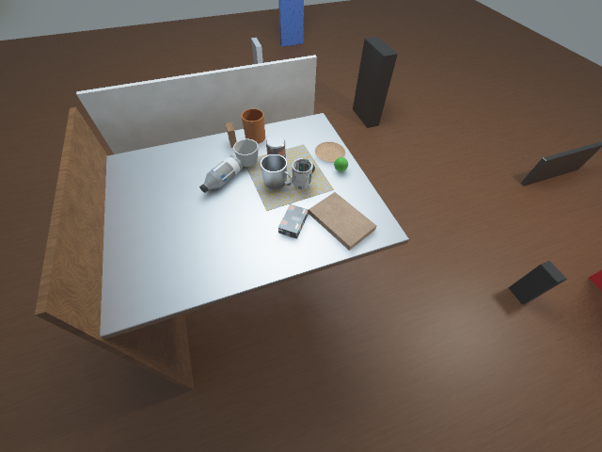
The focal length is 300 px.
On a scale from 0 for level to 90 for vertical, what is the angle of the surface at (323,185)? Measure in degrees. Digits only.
0
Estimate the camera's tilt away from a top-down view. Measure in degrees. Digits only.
36
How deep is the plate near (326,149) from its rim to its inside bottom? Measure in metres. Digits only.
0.009
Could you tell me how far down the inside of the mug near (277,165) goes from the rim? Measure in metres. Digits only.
0.091
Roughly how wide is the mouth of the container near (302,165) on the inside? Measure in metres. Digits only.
0.067
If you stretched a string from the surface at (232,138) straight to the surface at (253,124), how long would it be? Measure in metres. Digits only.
0.108
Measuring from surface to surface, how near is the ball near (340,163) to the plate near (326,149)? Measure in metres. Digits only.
0.016
